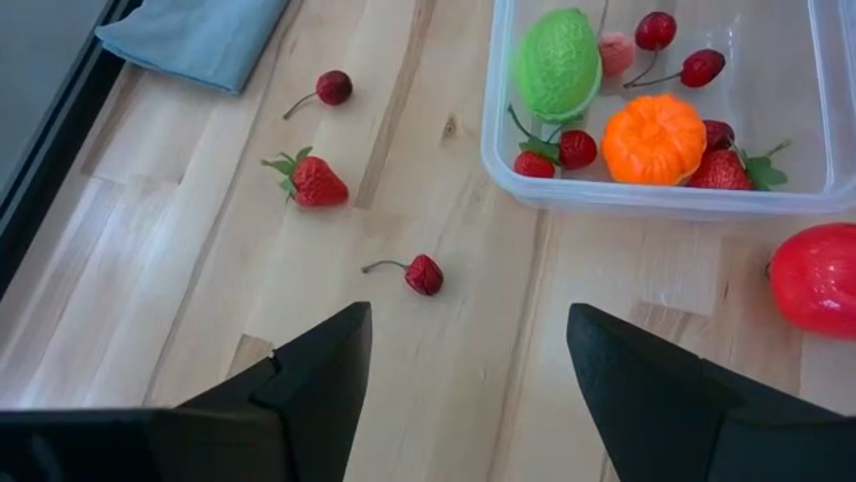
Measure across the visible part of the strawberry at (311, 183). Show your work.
Actual size: about 4.4 cm
Endpoints: (286, 154), (330, 205)
Size in pixels = sqrt((330 - 286)^2 + (205 - 154)^2) = 67 px
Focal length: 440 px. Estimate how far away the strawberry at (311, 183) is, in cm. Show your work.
Depth = focal length * actual size / size in pixels = 440 * 4.4 / 67 = 28.9 cm
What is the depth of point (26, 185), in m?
0.310
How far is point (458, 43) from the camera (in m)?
0.311
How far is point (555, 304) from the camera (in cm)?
25.1
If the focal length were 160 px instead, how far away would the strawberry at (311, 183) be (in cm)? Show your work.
Depth = focal length * actual size / size in pixels = 160 * 4.4 / 67 = 10.5 cm
